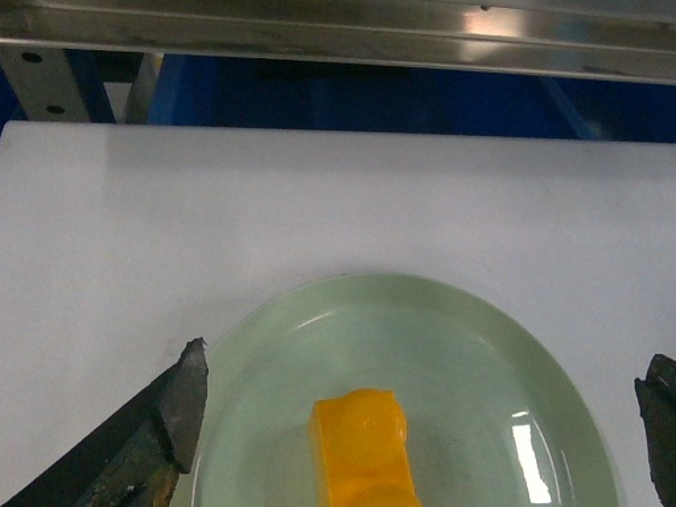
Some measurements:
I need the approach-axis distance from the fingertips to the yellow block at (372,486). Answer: 1.3 inches
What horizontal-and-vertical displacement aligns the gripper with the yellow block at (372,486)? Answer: 0.3 inches to the left and 2.9 inches down
